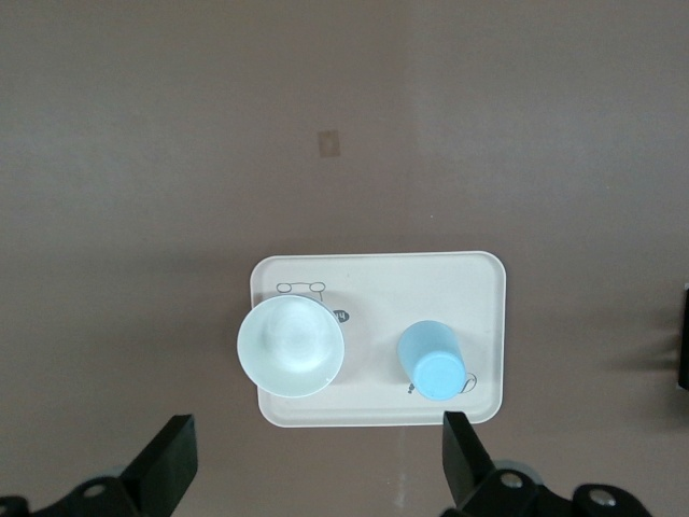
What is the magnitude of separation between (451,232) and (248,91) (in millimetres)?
287

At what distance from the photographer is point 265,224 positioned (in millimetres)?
500

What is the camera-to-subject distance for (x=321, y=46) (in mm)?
466

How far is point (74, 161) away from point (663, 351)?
0.76m

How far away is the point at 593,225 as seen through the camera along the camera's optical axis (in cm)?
49.2

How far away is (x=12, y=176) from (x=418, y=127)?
19.16 inches

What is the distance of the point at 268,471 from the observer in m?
0.55

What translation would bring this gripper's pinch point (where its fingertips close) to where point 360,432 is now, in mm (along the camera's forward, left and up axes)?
(375, -26, -157)

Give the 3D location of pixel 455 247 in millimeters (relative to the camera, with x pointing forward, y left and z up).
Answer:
(500, -129, 19)

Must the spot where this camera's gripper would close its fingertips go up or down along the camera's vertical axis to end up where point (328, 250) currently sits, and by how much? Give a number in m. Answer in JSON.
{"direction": "up", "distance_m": 0.078}

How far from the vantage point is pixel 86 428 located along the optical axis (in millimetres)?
546

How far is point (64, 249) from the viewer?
1.671 ft

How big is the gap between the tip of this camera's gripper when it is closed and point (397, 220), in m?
0.36

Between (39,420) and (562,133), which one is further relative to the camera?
(39,420)

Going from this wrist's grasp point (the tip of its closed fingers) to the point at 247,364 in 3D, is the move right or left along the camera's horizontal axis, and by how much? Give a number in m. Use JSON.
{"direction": "left", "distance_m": 0.103}

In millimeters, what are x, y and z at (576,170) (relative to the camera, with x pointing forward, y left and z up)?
(482, -266, 108)

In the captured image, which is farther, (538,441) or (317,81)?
(538,441)

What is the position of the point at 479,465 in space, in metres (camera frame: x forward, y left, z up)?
(0.115, -0.036, -0.056)

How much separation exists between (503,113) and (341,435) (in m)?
0.44

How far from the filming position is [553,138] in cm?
47.7

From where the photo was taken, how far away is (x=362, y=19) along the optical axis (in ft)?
1.51

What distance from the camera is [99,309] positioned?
52.1 centimetres

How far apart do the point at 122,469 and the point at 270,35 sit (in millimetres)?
572

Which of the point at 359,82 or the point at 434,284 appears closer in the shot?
the point at 359,82

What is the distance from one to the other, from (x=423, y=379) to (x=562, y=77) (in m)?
0.37
